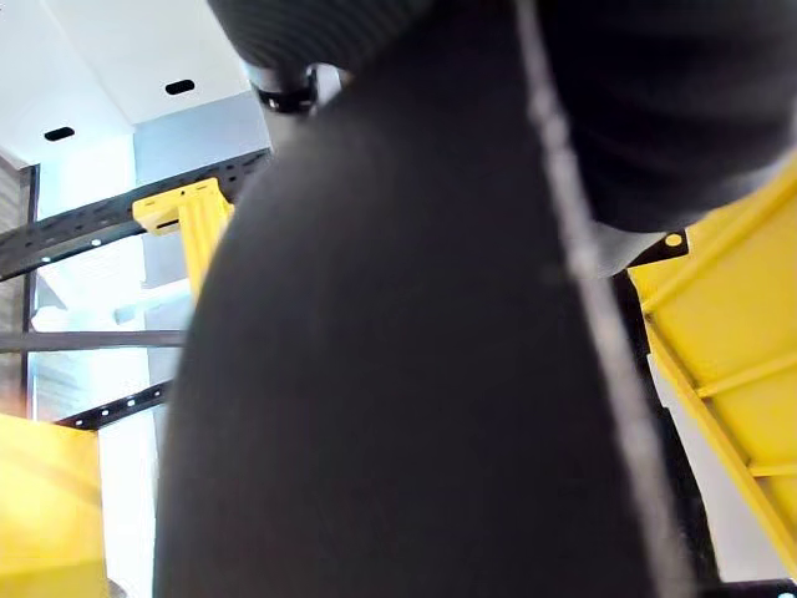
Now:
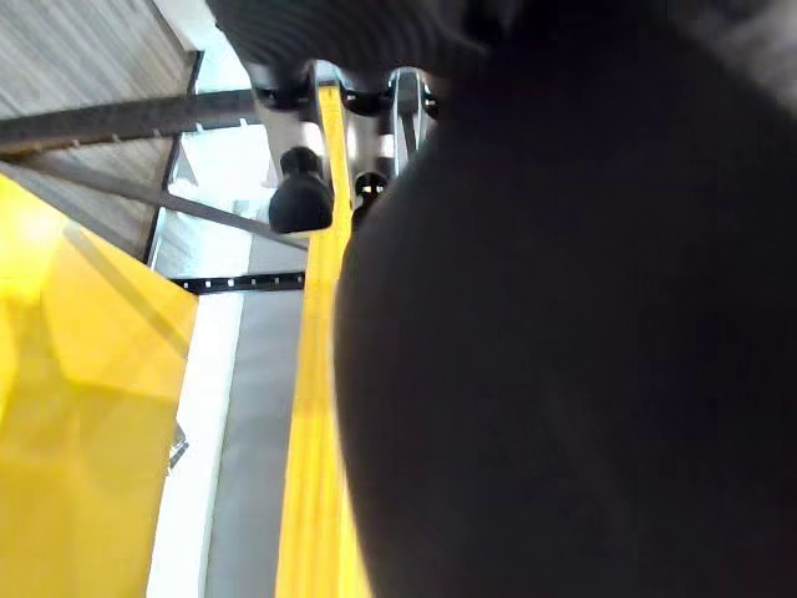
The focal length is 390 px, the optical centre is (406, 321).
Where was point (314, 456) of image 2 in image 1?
hidden
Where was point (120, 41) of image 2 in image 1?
out of view
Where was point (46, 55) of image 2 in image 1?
out of view
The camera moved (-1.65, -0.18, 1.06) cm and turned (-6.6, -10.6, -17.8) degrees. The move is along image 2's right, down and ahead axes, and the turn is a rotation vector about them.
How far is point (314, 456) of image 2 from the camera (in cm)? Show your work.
Same point in image 1: hidden, so can't triangulate
Estimated depth ≈ 27.5 cm
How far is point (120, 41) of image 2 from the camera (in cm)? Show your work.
Same point in image 1: out of view, so can't triangulate
Estimated depth ≈ 91.0 cm
